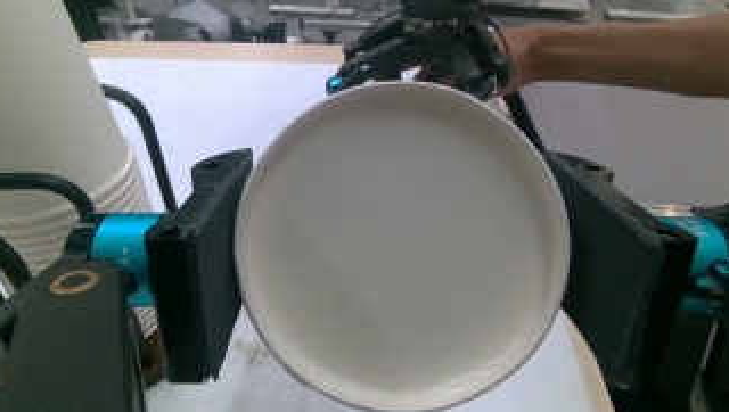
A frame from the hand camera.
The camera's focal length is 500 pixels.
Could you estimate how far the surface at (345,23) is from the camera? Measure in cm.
around 252.8 cm
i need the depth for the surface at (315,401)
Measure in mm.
around 252 mm
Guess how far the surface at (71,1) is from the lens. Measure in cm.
around 127.2 cm
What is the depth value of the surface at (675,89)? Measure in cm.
around 42.5 cm
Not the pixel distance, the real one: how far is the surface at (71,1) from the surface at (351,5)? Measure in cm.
around 177.8 cm
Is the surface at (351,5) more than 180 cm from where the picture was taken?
yep
